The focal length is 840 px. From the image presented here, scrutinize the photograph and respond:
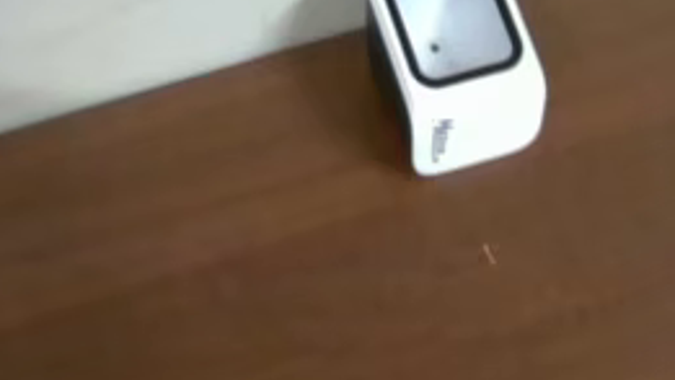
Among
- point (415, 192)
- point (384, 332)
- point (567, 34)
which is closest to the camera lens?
point (384, 332)

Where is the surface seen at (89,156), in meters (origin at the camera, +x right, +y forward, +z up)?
(-0.173, 0.577, 0.023)

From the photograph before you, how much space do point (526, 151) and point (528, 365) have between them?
0.502ft

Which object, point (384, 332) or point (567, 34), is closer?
point (384, 332)

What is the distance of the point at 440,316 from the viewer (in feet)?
1.671

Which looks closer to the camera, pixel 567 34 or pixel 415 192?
pixel 415 192

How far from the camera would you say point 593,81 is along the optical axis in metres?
0.605

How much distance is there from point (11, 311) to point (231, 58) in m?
0.237

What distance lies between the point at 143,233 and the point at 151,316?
6.0cm

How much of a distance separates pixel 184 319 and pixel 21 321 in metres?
0.102

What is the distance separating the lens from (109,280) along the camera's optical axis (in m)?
0.525

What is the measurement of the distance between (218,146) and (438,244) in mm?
166

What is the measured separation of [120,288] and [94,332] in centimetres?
3.2

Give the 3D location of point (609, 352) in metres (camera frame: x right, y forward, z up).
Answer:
(0.158, 0.496, -0.095)

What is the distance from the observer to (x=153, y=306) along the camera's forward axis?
0.516 m

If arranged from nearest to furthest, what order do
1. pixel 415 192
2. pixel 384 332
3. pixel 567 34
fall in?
pixel 384 332 < pixel 415 192 < pixel 567 34

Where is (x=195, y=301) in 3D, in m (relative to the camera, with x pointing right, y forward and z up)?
(-0.089, 0.518, -0.069)

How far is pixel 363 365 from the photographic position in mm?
494

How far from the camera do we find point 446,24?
1.756 feet

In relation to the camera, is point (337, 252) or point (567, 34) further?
point (567, 34)

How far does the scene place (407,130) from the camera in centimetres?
53.7

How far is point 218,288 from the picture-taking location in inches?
20.55

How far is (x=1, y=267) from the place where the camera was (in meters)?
0.532
